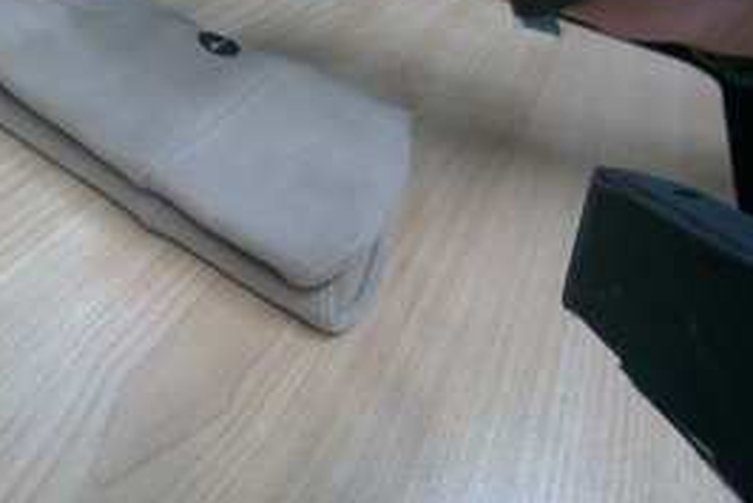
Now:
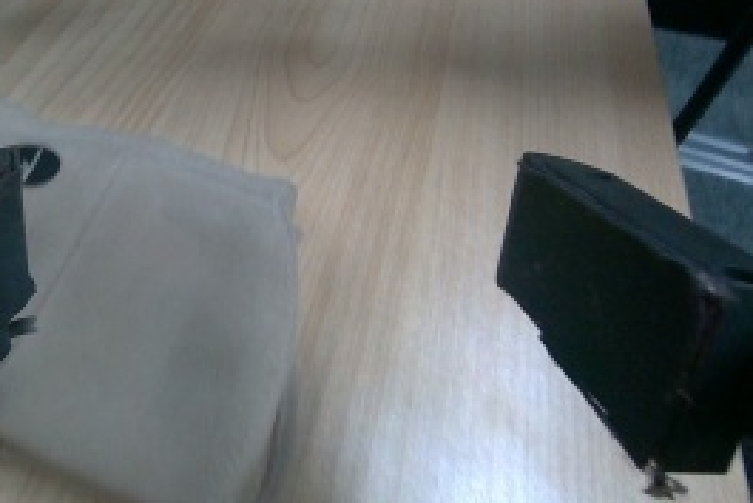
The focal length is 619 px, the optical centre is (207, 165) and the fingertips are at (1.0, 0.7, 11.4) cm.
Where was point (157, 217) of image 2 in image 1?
[306, 101]
